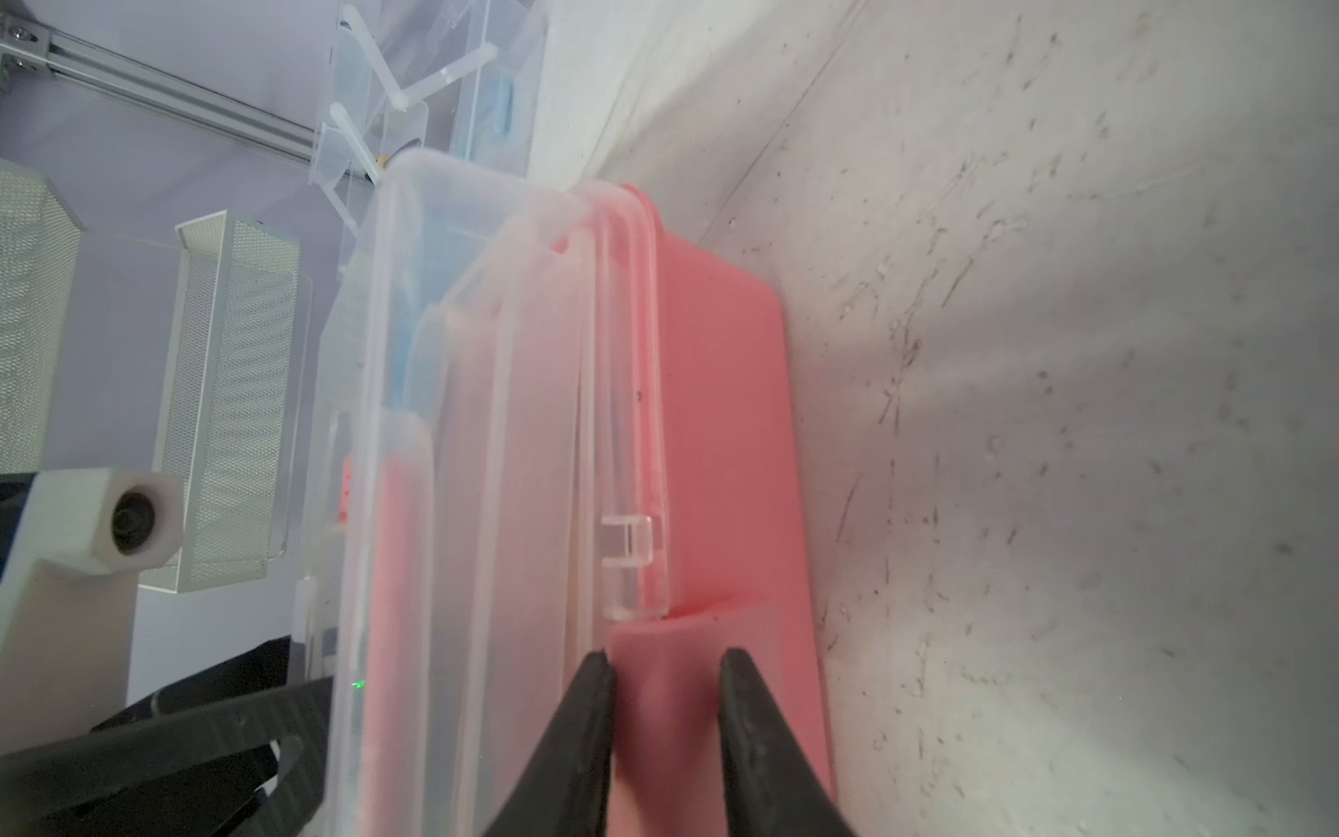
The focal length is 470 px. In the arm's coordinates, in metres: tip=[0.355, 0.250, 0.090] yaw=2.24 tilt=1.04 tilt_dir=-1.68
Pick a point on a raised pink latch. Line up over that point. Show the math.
Raised pink latch: pixel (674, 652)
Spot straight below the gripper: (663, 678)
Offset right in the image: about 0.006 m
Offset up in the image: about 0.006 m
Image right, in the arm's axes = (cos(yaw), sin(yaw)) = (cos(2.24), sin(2.24)) = (-0.620, 0.784)
Image up, in the arm's axes = (-sin(yaw), cos(yaw)) = (-0.784, -0.620)
Move = offset right * image right + offset up * image up = 0.006 * (-0.620, 0.784) + 0.006 * (-0.784, -0.620) = (-0.008, 0.001) m
Goal = tip + move = (0.355, 0.250) + (-0.008, 0.001) = (0.347, 0.251) m
Distance to move = sqrt((-0.008)^2 + 0.001^2) = 0.008 m
Already lined up (within 0.02 m)? 0.008 < 0.02, so yes
